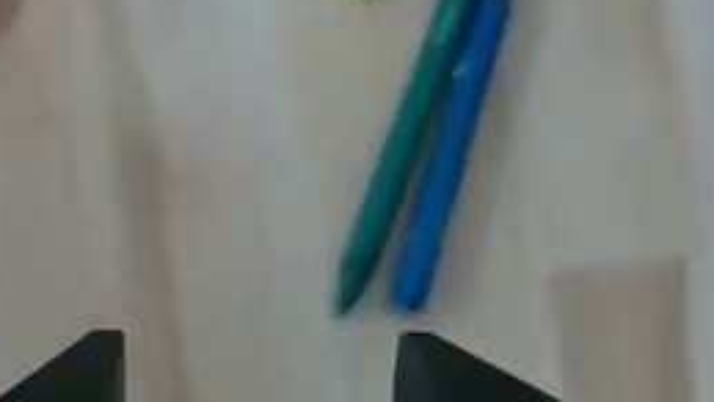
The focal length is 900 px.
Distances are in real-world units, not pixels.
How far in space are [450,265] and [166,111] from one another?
0.242ft

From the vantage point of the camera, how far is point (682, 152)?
0.219 meters

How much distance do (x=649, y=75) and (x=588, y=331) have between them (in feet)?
0.198

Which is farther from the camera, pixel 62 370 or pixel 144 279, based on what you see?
pixel 144 279

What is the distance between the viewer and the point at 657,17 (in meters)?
0.222

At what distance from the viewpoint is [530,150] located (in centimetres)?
21.4

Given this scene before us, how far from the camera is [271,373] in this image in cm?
20.1

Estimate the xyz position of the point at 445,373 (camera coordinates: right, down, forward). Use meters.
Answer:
(0.009, 0.018, 0.095)

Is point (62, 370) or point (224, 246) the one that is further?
point (224, 246)

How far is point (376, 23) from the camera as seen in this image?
21.3cm

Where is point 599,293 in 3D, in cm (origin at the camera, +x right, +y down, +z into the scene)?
(5.3, 2.1, 21.3)

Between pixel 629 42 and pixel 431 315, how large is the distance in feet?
0.256

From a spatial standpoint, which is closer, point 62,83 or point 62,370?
point 62,370

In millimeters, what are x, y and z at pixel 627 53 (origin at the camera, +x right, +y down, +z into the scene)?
(60, -34, 220)

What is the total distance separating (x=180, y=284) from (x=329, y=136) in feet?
0.158

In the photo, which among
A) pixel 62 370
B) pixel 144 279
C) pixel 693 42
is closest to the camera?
pixel 62 370

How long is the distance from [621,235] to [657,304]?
0.017 m

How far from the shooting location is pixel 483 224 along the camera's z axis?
0.211 metres

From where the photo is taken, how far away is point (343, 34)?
211 millimetres

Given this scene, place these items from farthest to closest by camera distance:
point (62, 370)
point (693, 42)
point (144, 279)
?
1. point (693, 42)
2. point (144, 279)
3. point (62, 370)

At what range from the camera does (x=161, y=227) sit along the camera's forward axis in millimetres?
201

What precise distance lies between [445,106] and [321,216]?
38 millimetres

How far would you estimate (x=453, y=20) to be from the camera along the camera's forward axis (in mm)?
210
